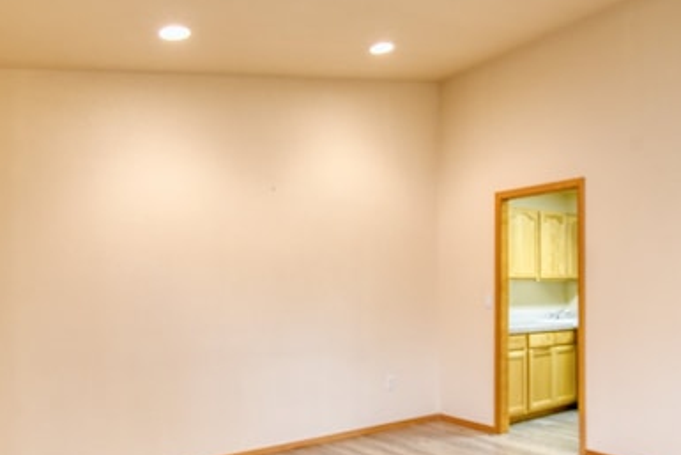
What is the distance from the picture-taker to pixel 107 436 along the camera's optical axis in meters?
4.10

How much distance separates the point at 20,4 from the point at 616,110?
360cm

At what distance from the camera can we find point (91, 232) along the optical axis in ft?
13.7

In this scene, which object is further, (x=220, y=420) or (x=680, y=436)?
(x=220, y=420)

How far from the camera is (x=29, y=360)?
3.93m

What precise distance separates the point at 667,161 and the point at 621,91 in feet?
2.03

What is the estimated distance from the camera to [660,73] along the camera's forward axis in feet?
13.1

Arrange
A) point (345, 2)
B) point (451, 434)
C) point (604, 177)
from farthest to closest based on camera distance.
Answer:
point (451, 434), point (604, 177), point (345, 2)

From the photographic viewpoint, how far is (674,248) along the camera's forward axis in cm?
383

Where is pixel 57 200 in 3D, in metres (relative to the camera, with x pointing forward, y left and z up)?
(4.11, 1.78, 0.16)

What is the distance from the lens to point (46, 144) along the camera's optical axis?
4.12m

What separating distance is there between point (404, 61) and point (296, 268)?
182 cm

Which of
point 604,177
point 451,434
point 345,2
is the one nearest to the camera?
point 345,2

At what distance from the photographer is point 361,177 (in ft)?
17.5

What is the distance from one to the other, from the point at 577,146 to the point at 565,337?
2.19 metres

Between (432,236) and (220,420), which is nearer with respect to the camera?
(220,420)

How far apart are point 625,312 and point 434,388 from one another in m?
2.06

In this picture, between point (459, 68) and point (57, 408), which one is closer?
point (57, 408)

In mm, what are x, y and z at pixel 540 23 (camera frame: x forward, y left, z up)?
(4406, -1415, 1425)

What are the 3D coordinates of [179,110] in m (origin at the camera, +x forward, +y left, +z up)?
(4.56, 1.12, 0.81)

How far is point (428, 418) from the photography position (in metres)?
5.51

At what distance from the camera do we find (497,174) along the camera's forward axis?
16.8 ft

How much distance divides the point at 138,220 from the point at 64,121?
76 centimetres
